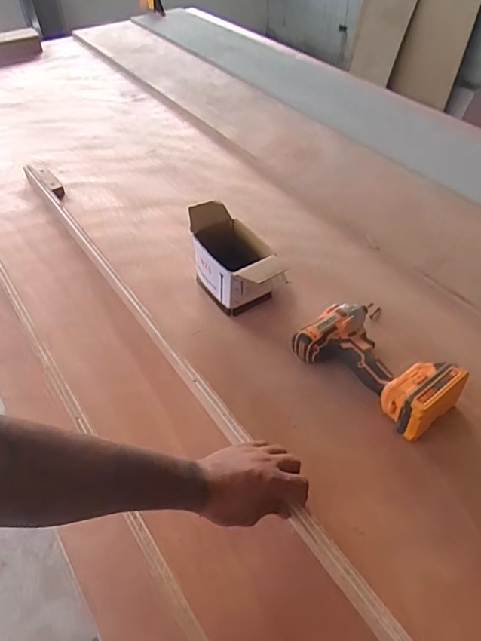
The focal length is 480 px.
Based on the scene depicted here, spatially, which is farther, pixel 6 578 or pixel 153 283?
pixel 6 578

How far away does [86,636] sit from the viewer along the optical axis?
125.2cm

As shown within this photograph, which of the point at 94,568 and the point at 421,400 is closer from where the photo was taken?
the point at 94,568

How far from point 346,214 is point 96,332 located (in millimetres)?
590

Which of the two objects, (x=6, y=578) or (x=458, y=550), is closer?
(x=458, y=550)

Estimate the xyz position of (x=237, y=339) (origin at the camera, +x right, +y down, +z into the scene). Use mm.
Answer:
(-4, 32, 803)

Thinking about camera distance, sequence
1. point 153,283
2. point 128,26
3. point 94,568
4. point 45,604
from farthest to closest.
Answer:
1. point 128,26
2. point 45,604
3. point 153,283
4. point 94,568

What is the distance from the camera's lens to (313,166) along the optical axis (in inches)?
45.92

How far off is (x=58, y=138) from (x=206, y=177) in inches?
18.94

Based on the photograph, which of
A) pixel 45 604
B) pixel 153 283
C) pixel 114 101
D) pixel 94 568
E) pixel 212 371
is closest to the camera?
pixel 94 568

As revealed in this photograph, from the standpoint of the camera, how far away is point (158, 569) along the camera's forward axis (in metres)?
0.53

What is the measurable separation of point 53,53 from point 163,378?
69.07 inches

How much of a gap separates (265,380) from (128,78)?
4.603ft

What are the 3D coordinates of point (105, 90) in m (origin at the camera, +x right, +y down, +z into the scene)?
(-0.466, -0.797, 1.655)

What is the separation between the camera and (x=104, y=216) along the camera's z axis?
1081mm

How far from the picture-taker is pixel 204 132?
1386mm

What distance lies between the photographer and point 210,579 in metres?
0.55

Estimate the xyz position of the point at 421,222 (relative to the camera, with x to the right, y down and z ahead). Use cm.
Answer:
(37.9, -20.4, 99.9)

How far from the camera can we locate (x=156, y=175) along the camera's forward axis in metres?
1.22

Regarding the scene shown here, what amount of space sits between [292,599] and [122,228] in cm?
79.9

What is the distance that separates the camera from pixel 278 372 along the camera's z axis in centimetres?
74.2

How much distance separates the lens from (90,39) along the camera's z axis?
213.6 centimetres

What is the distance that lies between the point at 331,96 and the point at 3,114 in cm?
100.3
